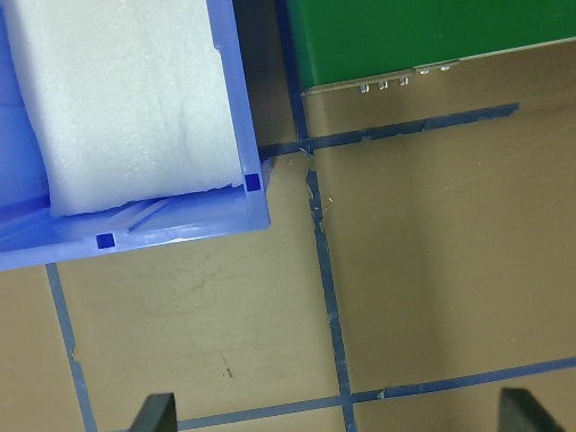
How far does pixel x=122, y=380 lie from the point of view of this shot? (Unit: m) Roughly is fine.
around 0.49 meters
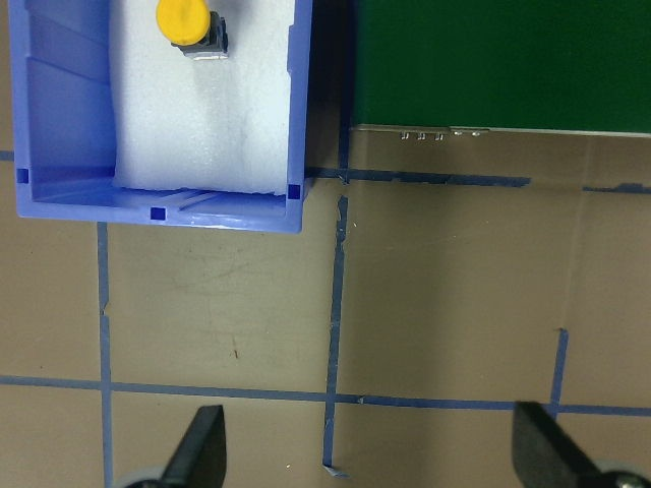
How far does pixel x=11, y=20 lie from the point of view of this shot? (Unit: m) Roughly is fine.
around 0.32 meters
